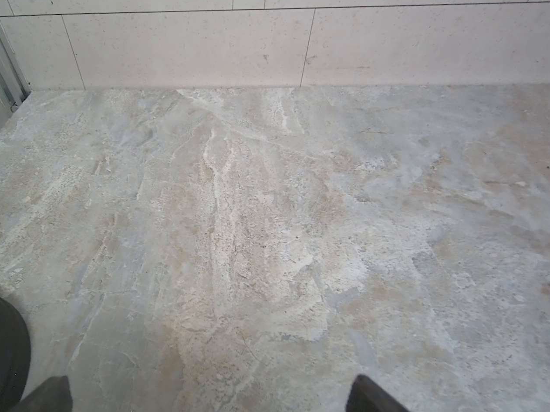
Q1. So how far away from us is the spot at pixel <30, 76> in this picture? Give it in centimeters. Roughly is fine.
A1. 35 cm

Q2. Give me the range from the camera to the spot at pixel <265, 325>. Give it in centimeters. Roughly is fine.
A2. 18 cm

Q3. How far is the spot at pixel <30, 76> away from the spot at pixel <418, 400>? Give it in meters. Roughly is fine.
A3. 0.53 m

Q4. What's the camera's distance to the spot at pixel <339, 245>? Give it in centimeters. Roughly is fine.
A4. 23 cm

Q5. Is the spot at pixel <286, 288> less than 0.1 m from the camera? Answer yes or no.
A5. no

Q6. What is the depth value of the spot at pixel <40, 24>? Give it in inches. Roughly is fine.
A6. 13 in

